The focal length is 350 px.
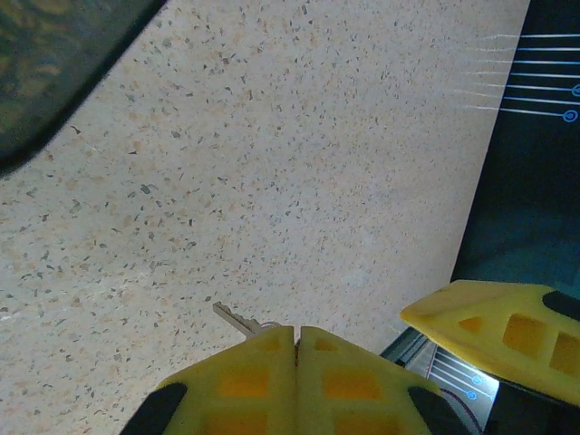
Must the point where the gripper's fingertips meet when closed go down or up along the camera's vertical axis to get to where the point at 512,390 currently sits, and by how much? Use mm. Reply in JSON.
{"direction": "down", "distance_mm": 38}

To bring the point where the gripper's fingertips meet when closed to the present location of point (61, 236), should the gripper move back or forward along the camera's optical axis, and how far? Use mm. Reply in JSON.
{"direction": "forward", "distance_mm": 34}

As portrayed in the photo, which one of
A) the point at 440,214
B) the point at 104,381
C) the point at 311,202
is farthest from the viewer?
the point at 440,214

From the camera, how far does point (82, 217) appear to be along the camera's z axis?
5.14 inches

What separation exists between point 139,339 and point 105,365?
1.7 cm

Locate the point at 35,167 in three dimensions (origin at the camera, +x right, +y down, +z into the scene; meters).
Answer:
(-0.084, -0.016, 0.115)

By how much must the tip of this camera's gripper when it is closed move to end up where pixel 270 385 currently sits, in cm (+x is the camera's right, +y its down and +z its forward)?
(-0.5, -0.3, -2.8)

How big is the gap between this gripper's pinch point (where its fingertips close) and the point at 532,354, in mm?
68

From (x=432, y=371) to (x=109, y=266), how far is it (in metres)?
0.759

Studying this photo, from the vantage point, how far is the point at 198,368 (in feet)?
0.226

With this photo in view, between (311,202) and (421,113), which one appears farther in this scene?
(421,113)

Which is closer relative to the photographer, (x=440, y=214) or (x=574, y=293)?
(x=440, y=214)

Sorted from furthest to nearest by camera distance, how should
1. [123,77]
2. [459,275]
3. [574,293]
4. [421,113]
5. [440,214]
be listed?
[459,275] → [574,293] → [440,214] → [421,113] → [123,77]

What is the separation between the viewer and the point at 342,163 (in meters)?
0.253

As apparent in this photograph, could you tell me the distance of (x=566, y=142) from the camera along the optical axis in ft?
1.751

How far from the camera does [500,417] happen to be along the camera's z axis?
14.3cm

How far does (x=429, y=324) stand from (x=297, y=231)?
14.1 cm

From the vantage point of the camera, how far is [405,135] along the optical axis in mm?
320

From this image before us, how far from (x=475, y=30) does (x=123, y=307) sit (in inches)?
16.85

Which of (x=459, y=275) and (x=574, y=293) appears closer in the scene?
(x=574, y=293)

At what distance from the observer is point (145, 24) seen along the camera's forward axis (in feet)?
0.419

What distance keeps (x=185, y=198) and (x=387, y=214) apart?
0.230 meters

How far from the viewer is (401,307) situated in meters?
0.467

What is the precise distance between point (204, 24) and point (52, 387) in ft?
0.525

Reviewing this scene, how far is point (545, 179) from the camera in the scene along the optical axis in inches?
21.97

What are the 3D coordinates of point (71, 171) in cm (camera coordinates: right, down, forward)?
(-7.7, -1.6, 12.3)

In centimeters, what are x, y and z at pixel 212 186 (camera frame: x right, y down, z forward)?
(-3.8, -1.5, 17.2)
